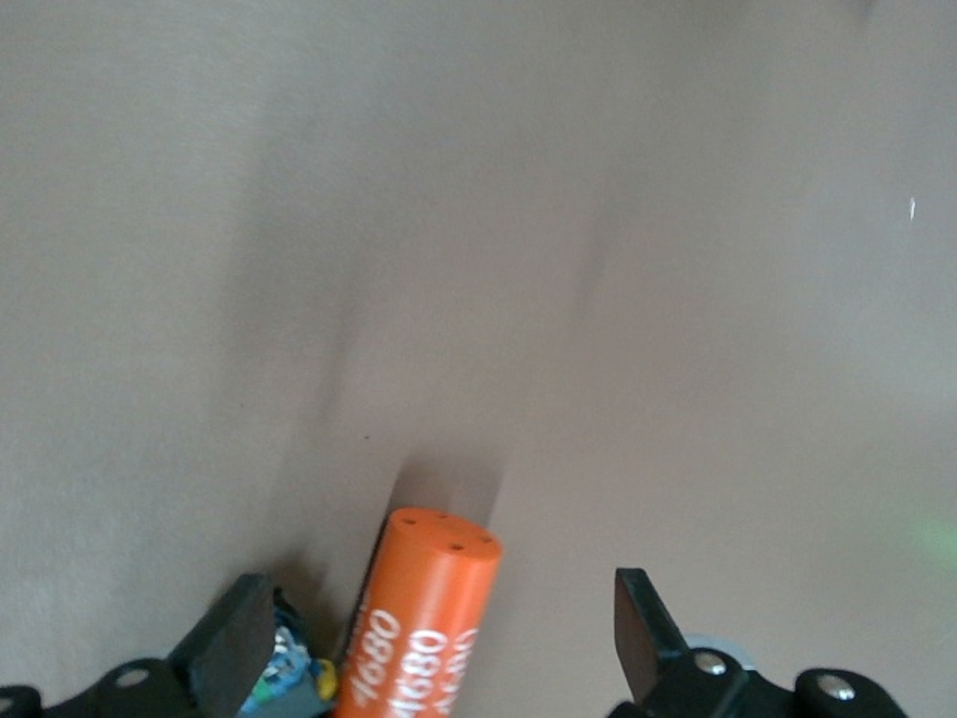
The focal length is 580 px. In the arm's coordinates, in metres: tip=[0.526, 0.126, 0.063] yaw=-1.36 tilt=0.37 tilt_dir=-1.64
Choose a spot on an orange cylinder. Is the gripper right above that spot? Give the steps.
Orange cylinder: pixel (437, 560)
Where the gripper would land: (391, 488)
Gap right in the image ≈ 0.007 m
Gap up in the image ≈ -0.014 m
Image right, in the arm's axes = (cos(yaw), sin(yaw)) = (cos(-1.36), sin(-1.36)) = (0.209, -0.978)
Image up, in the arm's axes = (-sin(yaw), cos(yaw)) = (0.978, 0.209)
Move = gap right × image right + gap up × image up = 0.007 × (0.209, -0.978) + (-0.014) × (0.978, 0.209) = (-0.012, -0.010) m
New position = tip + move = (0.526, 0.126) + (-0.012, -0.010) = (0.514, 0.116) m
Distance to move = √((-0.012)² + (-0.010)²) = 0.016 m
Lined up (within 0.02 m)? 0.016 < 0.02, so yes
